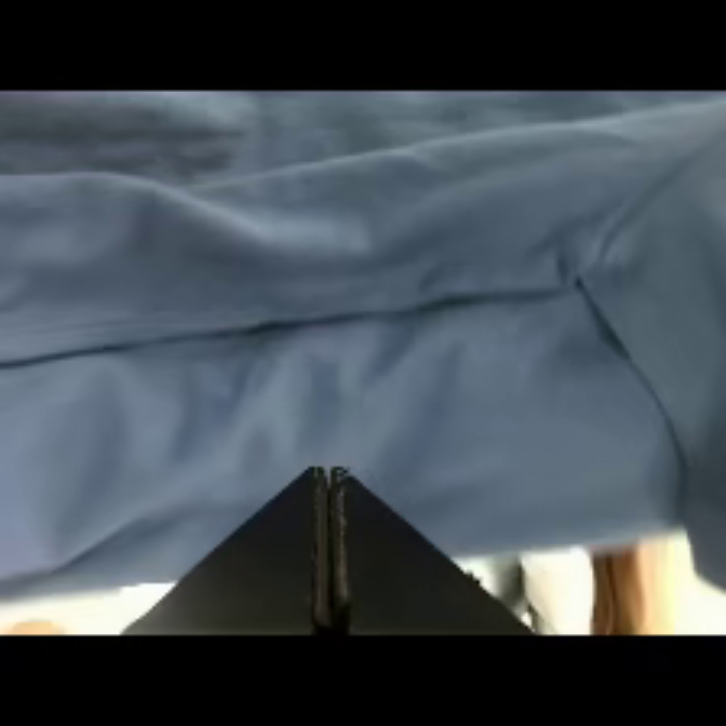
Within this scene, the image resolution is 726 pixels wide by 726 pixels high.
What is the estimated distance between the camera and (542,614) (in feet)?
1.678

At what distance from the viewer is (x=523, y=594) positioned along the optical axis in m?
0.521
